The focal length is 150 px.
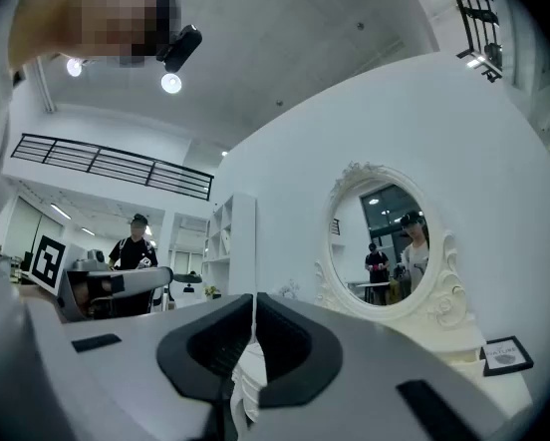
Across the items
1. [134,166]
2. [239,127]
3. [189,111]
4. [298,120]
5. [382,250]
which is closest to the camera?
[382,250]

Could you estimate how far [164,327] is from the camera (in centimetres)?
4.9

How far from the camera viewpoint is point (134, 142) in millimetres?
2713

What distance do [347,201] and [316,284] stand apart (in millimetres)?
472

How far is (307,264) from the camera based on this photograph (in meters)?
0.860

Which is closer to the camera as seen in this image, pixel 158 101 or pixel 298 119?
pixel 298 119

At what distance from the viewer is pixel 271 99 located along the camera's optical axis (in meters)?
3.614

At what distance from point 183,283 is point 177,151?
3.599m

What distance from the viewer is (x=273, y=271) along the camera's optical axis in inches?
43.12

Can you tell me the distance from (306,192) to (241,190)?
1165mm

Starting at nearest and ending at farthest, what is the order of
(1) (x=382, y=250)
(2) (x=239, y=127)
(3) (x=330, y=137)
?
(1) (x=382, y=250) < (3) (x=330, y=137) < (2) (x=239, y=127)

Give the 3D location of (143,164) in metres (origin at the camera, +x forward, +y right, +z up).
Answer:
(2.623, -3.028, 1.337)

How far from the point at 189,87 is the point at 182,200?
3.081 m

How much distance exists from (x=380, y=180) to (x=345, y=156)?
0.853ft

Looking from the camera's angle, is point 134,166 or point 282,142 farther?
point 134,166

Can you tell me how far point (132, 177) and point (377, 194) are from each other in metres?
4.196

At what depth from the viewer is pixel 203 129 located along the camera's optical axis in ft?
12.950

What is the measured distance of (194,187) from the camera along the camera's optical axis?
336.8cm

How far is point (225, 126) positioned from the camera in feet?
13.413

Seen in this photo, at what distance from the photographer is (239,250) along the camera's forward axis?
125.9 cm

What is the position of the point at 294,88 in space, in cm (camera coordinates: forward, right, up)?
(335.6, 61.9, 362.5)

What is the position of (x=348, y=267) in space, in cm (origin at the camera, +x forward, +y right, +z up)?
(68.7, 35.9, -22.9)

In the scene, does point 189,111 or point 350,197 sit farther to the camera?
point 189,111
